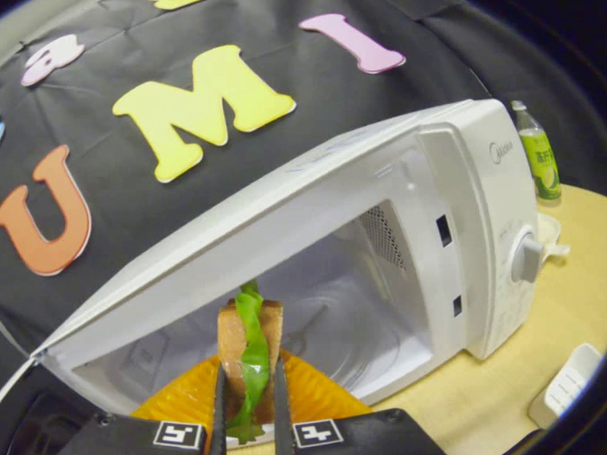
What distance separates the spot at <66, 214> from the camera?
(A) 21.3cm
(B) 37.6cm
(B) 37.6cm

Let me know the depth of the spot at <277, 244>.
(A) 13.4cm
(B) 6.9cm
(A) 13.4cm

When you look at this photo, can you tell me which of the two, the spot at <163, 275> or the spot at <72, 295>, is positioned farther away from the camera that took it?
(A) the spot at <163, 275>
(B) the spot at <72, 295>
(B) the spot at <72, 295>

Can you see whether the spot at <288, 308> or the spot at <185, 292> is farther from the camera?
(A) the spot at <185, 292>
(B) the spot at <288, 308>
(B) the spot at <288, 308>

distance from camera to the spot at <161, 277>?
(A) 11.7cm
(B) 44.7cm
(C) 22.9cm
(A) 11.7cm

